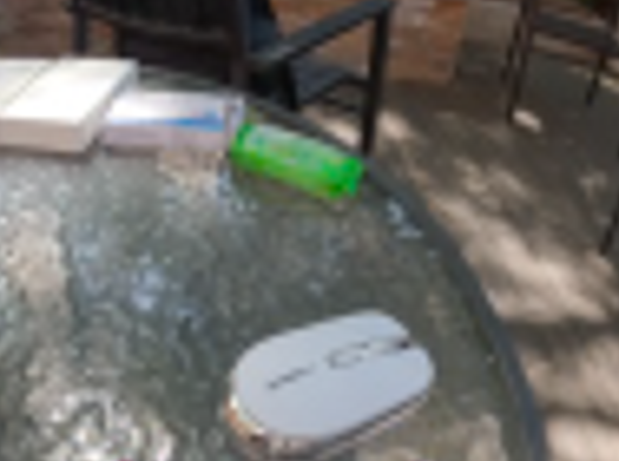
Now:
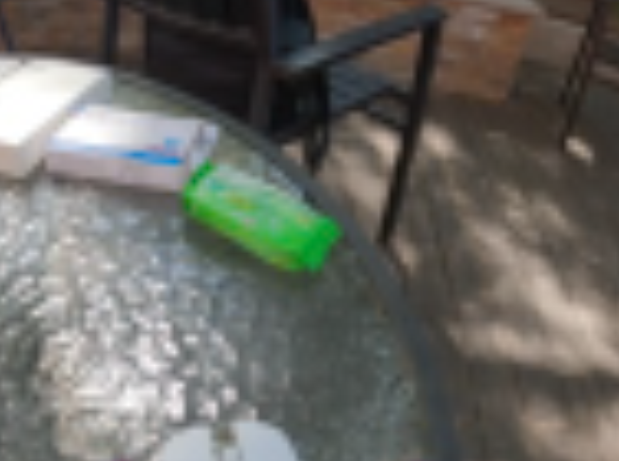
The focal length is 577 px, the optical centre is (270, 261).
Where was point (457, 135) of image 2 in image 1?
[409, 118]
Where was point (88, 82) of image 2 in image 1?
[121, 71]
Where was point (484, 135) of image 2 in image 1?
[434, 115]
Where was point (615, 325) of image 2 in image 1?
[582, 275]
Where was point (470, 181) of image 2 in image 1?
[427, 159]
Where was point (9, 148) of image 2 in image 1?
[70, 126]
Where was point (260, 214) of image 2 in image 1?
[300, 158]
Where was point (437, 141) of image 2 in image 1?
[392, 126]
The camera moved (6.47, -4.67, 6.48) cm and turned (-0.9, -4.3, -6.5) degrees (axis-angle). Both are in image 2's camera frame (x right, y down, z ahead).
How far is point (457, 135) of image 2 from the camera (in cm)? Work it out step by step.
Match in image 1: (409, 118)
Lens distortion: too large to triangulate
Depth by eye ~ 196.8 cm
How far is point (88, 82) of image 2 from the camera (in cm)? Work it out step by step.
Match in image 1: (121, 71)
Lens distortion: too large to triangulate
Depth by eye ~ 41.1 cm
